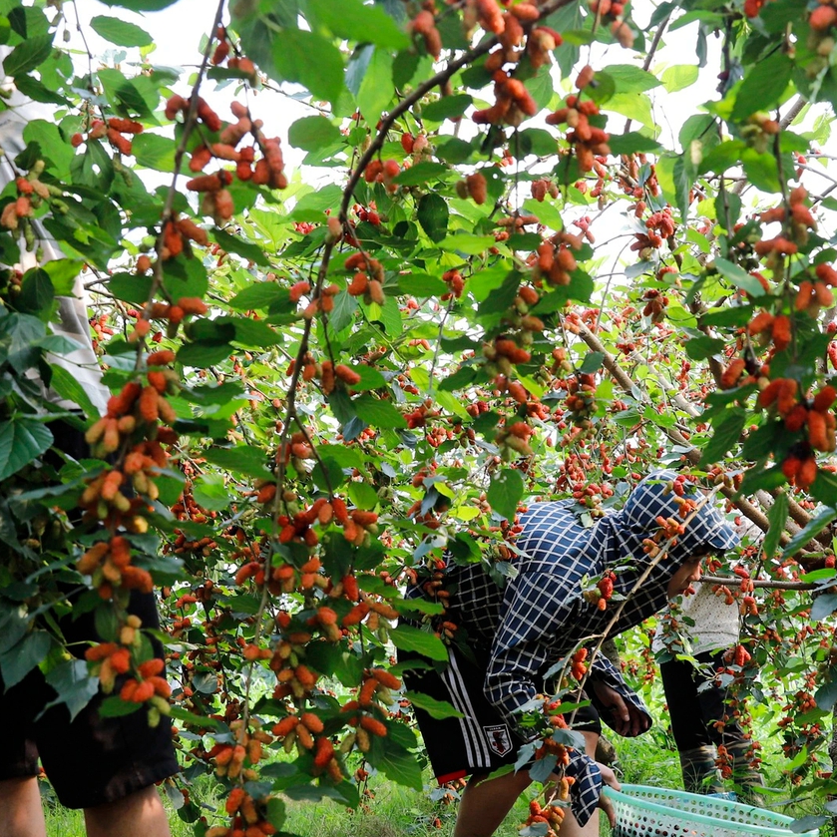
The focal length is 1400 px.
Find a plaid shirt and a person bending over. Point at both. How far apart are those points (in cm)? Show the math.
Plaid shirt: pixel (563, 603), depth ≈ 295.6 cm
Person bending over: pixel (541, 648), depth ≈ 300.1 cm
Offset in the image plane ≈ 11.1 cm
Depth offset = 300.1 - 295.6 = 4.5 cm
Distance = √(offset in the image plane² + depth offset²) = √(11.1² + 4.5²) = 12.0 cm
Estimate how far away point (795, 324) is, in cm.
153.9
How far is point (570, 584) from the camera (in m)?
2.96
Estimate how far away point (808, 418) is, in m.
1.53
